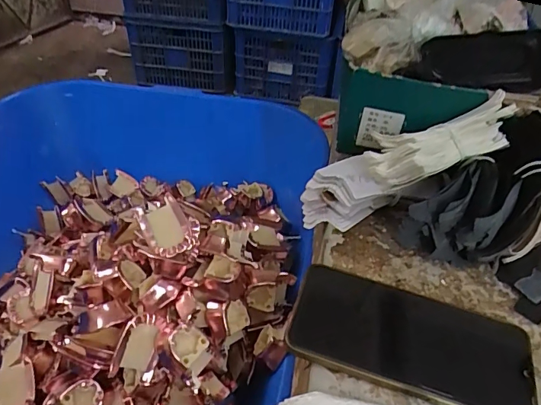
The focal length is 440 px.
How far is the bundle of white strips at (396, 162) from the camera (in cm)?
39.3
